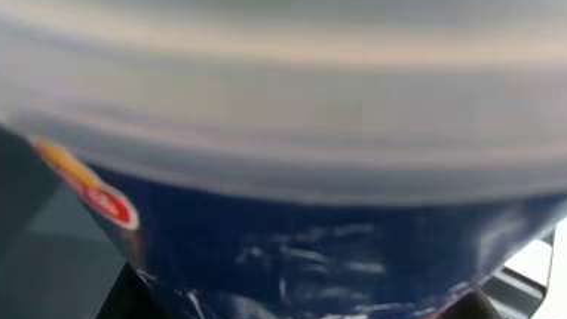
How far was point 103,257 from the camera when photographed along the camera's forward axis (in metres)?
0.288

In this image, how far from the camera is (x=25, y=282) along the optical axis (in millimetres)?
266

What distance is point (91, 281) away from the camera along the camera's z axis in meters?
0.278

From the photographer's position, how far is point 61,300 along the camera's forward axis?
0.875ft

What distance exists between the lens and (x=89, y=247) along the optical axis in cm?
29.0

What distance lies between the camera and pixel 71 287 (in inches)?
10.74

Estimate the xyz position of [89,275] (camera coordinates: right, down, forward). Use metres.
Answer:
(-0.114, 0.069, 0.280)

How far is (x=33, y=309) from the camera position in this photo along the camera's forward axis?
10.22 inches

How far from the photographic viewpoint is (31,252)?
0.277 metres

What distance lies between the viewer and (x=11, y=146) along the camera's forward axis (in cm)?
31.2
